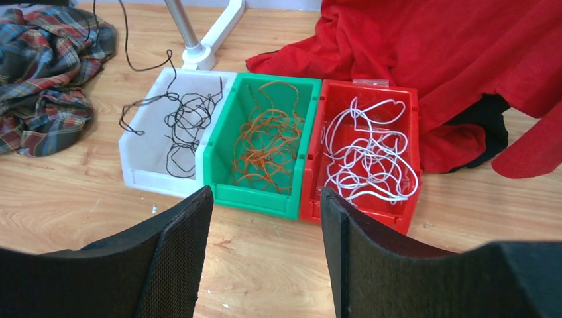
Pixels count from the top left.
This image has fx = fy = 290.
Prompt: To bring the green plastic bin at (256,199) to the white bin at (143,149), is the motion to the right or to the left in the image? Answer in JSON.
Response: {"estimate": "left"}

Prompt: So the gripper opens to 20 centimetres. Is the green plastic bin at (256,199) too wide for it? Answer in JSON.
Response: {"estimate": false}

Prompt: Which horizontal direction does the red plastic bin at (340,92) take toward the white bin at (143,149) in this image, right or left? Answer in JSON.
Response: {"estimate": "left"}

